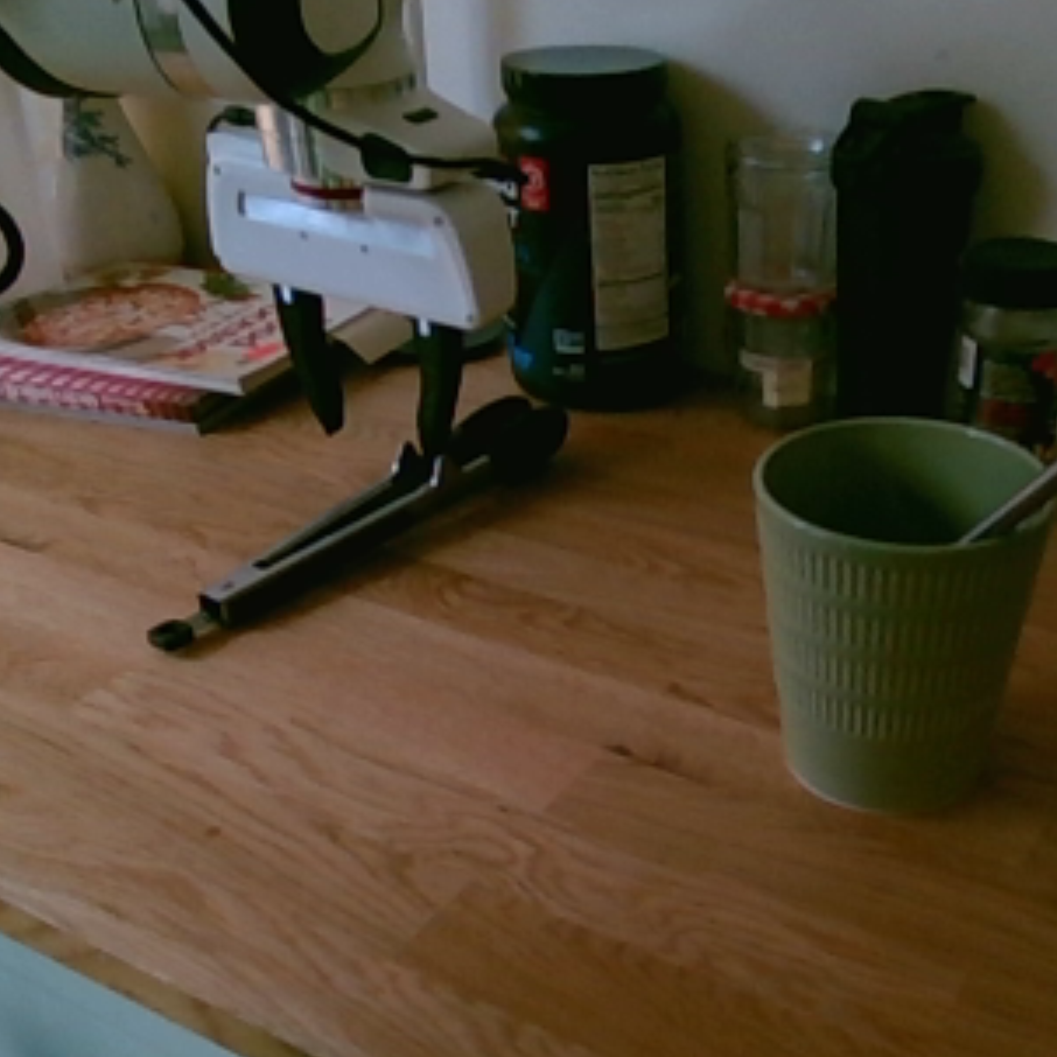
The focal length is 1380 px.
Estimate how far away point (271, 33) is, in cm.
60.3
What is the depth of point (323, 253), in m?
0.778
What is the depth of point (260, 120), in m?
0.723
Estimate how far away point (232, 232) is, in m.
0.805
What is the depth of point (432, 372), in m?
0.791
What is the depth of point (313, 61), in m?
0.625
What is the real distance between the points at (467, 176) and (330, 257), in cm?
10.6
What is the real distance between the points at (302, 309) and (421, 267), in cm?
11.1
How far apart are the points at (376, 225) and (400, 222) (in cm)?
1.8
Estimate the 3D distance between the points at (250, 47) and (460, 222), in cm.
14.1
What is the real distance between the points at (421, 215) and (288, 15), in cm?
13.6
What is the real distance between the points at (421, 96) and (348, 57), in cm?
10.1
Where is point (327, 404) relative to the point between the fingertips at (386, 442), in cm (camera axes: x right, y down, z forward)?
-3.8, -2.4, 0.3
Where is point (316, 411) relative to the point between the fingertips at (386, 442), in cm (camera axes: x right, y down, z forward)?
-4.4, -2.0, 0.0
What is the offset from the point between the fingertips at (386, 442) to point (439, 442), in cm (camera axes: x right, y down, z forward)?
4.0, 0.4, -3.3
